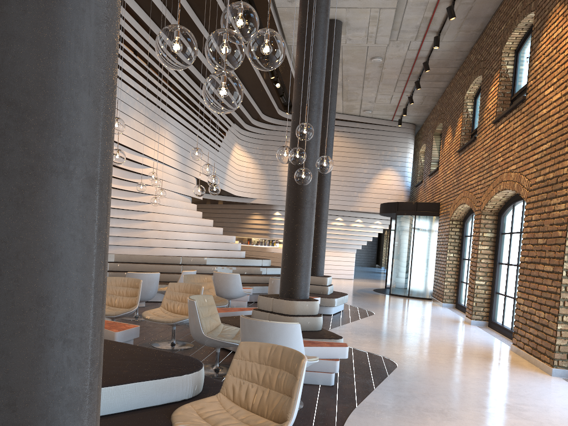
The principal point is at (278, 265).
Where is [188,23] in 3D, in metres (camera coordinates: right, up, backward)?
(-1.78, 4.83, -9.75)

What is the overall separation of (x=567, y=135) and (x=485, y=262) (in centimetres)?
393

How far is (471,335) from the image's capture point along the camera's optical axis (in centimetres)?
844

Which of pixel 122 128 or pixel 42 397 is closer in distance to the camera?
pixel 42 397

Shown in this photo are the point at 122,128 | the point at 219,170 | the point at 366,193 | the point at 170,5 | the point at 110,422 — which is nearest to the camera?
the point at 110,422

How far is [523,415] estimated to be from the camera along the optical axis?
4362 millimetres

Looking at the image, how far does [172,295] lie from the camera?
6392mm

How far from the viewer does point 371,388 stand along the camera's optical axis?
193 inches

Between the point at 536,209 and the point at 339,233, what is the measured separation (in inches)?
505

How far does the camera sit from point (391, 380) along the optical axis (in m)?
5.19

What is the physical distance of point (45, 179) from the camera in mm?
670

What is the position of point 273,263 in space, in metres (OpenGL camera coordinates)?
(-0.18, 0.08, -18.92)

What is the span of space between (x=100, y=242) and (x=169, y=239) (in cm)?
999

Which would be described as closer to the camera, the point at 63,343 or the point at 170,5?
the point at 63,343

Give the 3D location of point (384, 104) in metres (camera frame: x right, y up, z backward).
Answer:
(3.50, 5.36, -16.19)

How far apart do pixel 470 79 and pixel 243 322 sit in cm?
989

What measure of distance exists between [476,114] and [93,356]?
41.1 feet

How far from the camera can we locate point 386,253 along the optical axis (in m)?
30.2

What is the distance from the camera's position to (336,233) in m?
19.5

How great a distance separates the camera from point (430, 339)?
779 centimetres

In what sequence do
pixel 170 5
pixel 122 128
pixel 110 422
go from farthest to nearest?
pixel 170 5, pixel 122 128, pixel 110 422

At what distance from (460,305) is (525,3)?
6.61 meters

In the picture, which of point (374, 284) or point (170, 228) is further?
point (374, 284)
